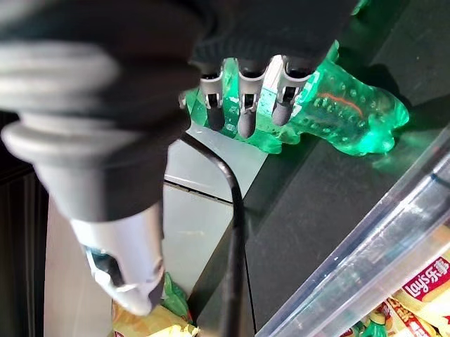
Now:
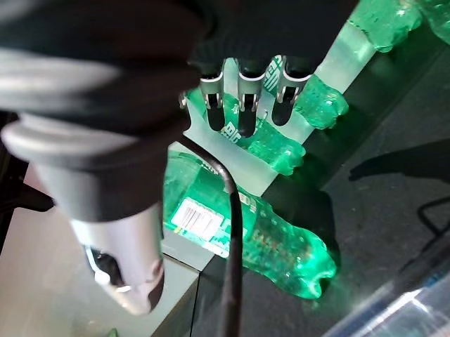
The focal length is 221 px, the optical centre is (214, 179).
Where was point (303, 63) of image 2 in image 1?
on the gripper
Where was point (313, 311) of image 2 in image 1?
[386, 165]
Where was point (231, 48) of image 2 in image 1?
on the gripper
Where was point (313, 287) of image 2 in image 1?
[387, 138]
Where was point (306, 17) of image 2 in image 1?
on the gripper
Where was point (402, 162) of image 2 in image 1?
out of view
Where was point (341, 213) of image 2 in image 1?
[402, 68]
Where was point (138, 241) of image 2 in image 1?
on the gripper
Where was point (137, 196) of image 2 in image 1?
on the gripper
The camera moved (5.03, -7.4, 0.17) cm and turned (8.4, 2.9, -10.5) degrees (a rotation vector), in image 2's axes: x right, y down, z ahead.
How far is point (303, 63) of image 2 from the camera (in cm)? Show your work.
In image 1: it moves with the camera, so can't triangulate
Estimated depth ~ 11.3 cm
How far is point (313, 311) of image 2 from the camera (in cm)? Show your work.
In image 1: (386, 165)
Lens distortion: small
Corrected for the turn = (386, 165) rotated by (-8.4, -2.9, 10.5) degrees = (367, 227)
Parallax in y = 227 - 311 = -84 px
Pixels from centre = 227 - 179 = 48 px
Depth = (focal length * move down - pixels from centre * move ahead) / parallax = (221 * (-7.4) - 48 * 0.17) / (-84) = (-1635.4 - 8.16) / (-84) = -1643.56 / (-84) = 19.6 cm
